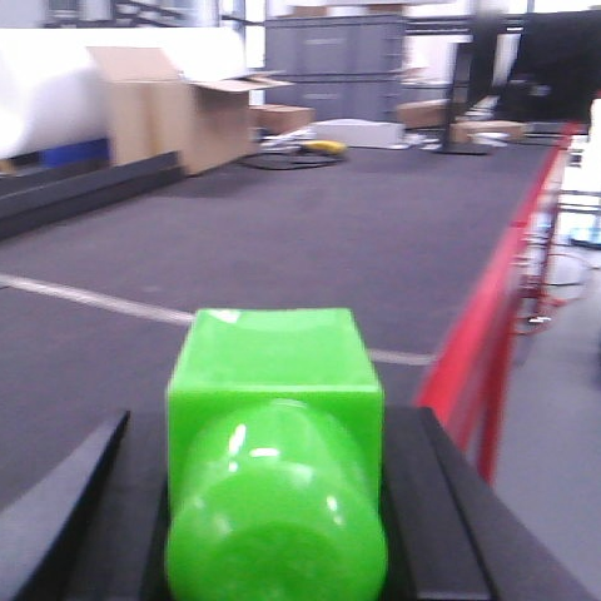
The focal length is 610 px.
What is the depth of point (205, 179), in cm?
173.4
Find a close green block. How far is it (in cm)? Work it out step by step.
Pixel: (274, 393)
Edge pixels: (169, 455), (380, 455)
Size in the image = 380 - 169 = 211 px
Real size ≈ 3.2 cm
Depth = focal length × real size / size in the image = 610 × 3.2 / 211 = 9.3 cm
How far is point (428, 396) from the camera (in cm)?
61.5
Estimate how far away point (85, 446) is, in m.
0.107
